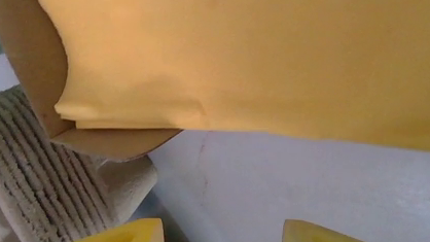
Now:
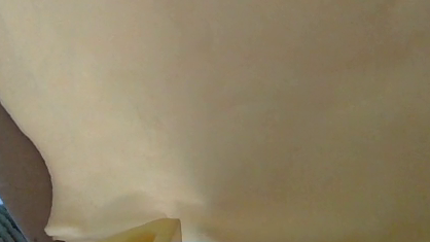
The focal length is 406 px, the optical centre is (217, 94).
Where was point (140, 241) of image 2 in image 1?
on the gripper
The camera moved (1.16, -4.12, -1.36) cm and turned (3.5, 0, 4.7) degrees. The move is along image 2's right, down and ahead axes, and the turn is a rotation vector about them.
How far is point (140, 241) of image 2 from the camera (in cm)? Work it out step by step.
In image 1: it moves with the camera, so can't triangulate
Estimated depth ≈ 8.1 cm
